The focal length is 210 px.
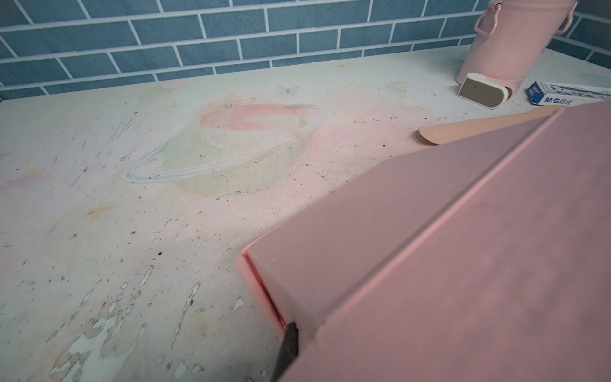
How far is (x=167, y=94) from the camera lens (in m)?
0.401

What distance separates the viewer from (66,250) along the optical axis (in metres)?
0.198

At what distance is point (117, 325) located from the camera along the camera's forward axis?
0.156 meters

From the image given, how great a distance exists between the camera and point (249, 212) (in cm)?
21.5

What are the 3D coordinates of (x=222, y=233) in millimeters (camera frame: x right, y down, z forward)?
(-70, 22, 201)

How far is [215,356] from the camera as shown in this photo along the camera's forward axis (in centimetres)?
14.1

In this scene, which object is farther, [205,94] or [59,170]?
[205,94]

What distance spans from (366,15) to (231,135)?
41.2cm

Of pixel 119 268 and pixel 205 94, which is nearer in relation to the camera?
pixel 119 268

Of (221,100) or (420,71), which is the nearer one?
(221,100)

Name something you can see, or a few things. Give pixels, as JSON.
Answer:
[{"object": "blue-and-white carton", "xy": [569, 93]}]

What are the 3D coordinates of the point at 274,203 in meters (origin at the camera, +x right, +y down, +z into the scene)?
(-0.023, -0.004, 0.221)

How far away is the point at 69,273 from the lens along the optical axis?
0.601 ft

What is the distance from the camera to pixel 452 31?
51.8cm

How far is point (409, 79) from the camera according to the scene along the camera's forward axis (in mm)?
399

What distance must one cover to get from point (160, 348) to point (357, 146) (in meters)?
0.270

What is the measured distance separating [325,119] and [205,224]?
22.1 centimetres

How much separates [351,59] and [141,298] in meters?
0.544
